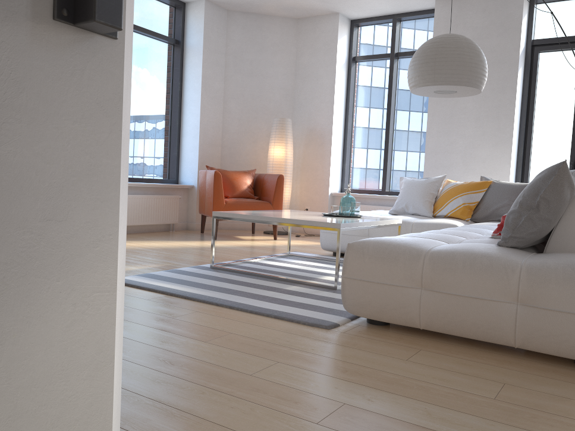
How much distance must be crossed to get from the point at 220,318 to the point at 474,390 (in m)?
1.26

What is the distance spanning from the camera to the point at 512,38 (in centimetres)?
588

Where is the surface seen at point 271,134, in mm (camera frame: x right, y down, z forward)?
(-214, -1087, 7042)

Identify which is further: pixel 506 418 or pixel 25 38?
pixel 506 418

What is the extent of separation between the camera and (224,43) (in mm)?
7196

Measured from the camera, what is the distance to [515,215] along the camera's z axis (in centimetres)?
252

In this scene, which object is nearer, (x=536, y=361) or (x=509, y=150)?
(x=536, y=361)

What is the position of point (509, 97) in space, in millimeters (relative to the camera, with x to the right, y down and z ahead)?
(2490, -1322, 5909)

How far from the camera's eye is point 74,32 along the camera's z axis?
0.84m

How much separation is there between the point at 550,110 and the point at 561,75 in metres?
0.40

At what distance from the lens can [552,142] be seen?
20.0 feet

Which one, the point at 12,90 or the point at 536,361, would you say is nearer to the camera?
the point at 12,90

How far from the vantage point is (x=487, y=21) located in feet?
19.7

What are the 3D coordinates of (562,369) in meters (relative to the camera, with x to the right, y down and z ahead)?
(1.10, 0.62, 2.10)

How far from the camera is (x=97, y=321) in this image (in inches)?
36.1

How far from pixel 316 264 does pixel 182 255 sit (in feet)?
3.93

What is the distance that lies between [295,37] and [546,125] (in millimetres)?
3493

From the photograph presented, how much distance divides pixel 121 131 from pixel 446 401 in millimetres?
1360

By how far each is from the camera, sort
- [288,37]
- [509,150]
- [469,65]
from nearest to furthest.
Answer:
[469,65] < [509,150] < [288,37]

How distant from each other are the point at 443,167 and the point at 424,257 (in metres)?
4.18

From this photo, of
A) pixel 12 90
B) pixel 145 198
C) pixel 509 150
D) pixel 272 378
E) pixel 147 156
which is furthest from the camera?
pixel 147 156

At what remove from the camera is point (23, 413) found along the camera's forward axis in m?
0.82

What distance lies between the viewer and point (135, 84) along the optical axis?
6570 mm
